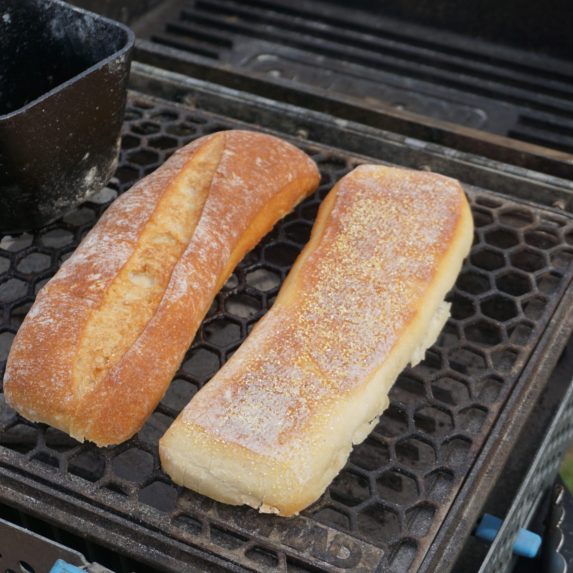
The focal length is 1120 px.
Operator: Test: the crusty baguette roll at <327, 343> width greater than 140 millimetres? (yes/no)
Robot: No.
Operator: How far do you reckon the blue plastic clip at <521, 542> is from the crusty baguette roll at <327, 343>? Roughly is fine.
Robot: It comes to 140 millimetres.
